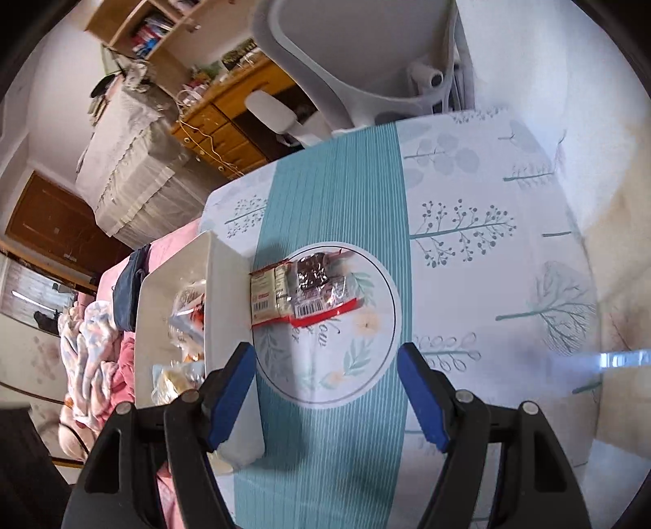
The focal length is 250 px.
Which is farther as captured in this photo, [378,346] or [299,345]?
[299,345]

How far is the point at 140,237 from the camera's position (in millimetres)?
1779

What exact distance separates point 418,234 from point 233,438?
0.313m

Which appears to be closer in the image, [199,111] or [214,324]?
[214,324]

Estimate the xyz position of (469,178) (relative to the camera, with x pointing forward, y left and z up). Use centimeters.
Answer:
(25.6, -17.8, 12.7)

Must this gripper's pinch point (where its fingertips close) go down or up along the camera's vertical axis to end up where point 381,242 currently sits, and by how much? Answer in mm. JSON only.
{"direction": "up", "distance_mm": 81}

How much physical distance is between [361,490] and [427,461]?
0.081 metres

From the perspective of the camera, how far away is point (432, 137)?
0.298 metres

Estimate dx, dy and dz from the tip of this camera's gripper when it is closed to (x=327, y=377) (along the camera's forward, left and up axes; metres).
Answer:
(0.135, 0.000, -0.071)

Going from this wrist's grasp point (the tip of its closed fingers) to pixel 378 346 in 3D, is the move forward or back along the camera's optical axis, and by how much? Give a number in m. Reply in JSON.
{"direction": "forward", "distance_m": 0.122}

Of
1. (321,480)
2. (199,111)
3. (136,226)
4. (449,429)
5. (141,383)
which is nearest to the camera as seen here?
(449,429)

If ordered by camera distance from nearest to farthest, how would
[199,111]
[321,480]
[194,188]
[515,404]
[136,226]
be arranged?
[515,404], [321,480], [199,111], [194,188], [136,226]

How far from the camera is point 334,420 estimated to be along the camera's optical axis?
9.62 inches

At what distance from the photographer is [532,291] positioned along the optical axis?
189 mm

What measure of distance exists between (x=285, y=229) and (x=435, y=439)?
342 millimetres

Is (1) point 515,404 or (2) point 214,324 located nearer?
(1) point 515,404

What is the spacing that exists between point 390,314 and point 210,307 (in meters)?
0.203

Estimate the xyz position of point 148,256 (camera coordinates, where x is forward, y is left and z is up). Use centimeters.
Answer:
(93.5, 82.1, 11.1)

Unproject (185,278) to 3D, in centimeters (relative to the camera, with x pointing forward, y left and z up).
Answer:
(41.0, 26.2, 0.4)

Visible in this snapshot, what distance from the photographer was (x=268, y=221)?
1.283 ft

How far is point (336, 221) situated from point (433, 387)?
0.274 m

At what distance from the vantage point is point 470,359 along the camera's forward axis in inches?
7.98

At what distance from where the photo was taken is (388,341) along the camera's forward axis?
0.248 m

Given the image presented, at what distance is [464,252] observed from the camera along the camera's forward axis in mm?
237

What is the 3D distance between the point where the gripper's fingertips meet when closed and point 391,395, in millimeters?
142

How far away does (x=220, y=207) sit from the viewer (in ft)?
1.595

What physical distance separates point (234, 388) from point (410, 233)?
24.7 cm
